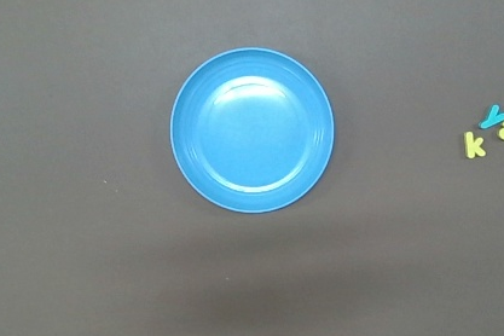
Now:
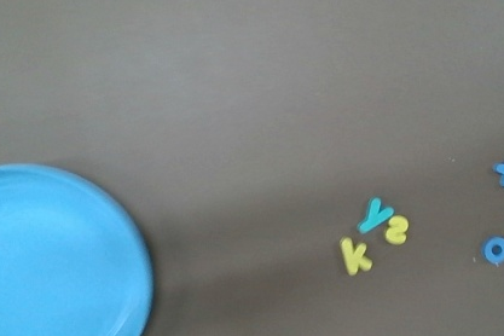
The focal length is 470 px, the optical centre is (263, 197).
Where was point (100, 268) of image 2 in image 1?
[300, 127]
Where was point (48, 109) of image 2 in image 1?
[280, 15]
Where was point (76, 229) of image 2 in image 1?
[288, 98]
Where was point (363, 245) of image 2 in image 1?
[481, 138]
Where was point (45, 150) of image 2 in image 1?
[274, 43]
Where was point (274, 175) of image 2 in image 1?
[425, 79]
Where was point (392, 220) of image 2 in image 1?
out of view
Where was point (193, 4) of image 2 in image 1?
out of view
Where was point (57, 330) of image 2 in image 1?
[265, 166]
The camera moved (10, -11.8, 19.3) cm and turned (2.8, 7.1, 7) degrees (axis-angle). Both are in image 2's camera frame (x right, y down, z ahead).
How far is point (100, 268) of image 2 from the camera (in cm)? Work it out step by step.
Match in image 1: (300, 127)
Lens distortion: small
Corrected for the turn = (300, 127) rotated by (-2.8, -7.1, -7) degrees = (234, 150)
Parallax in x = 234 - 100 = 134 px
Pixels from centre = 234 - 263 = -29 px
Depth = (focal length * move right - pixels from centre * move ahead) / parallax = (470 * 10 - (-29) * 19.3) / 134 = (4700 - (-559.7)) / 134 = 5259.7 / 134 = 39.3 cm
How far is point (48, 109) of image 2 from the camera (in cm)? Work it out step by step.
Match in image 1: (280, 15)
Lens distortion: small
Corrected for the turn = (280, 15) rotated by (-2.8, -7.1, -7) degrees = (201, 43)
Parallax in x = 201 - 48 = 153 px
Pixels from centre = 201 - 263 = -62 px
Depth = (focal length * move right - pixels from centre * move ahead) / parallax = (470 * 10 - (-62) * 19.3) / 153 = (4700 - (-1196.6)) / 153 = 5896.6 / 153 = 38.5 cm
